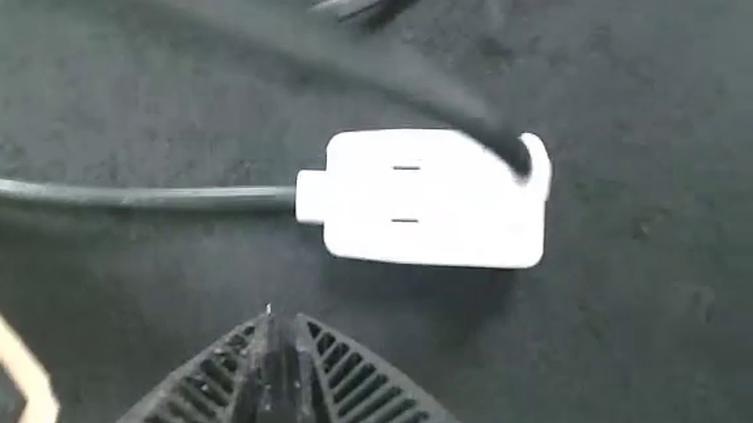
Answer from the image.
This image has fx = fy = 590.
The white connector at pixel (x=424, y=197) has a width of 3 centimeters.
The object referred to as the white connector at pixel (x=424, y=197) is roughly 6 centimeters long.
